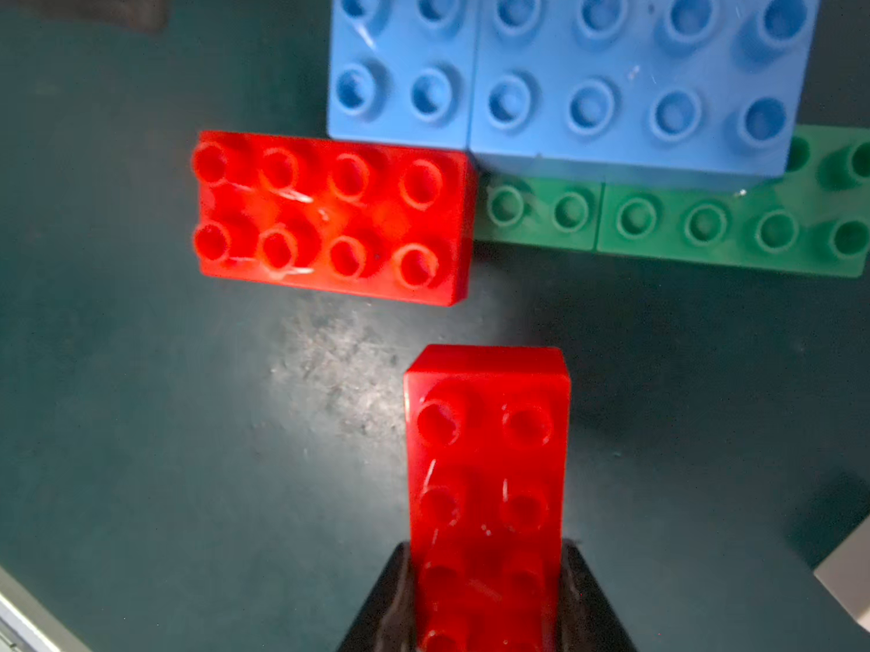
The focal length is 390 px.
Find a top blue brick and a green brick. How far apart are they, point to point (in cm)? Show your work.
Top blue brick: pixel (646, 93), depth ≈ 8.1 cm
Green brick: pixel (797, 224), depth ≈ 9.5 cm
Gap in the image plane ≈ 4.8 cm
Depth gap = 9.5 - 8.1 = 1.4 cm
Distance = √(gap in the image plane² + depth gap²) = √(4.8² + 1.4²) = 5.0 cm
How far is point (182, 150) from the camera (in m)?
0.14
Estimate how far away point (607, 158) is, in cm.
8.4
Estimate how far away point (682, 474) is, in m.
0.13
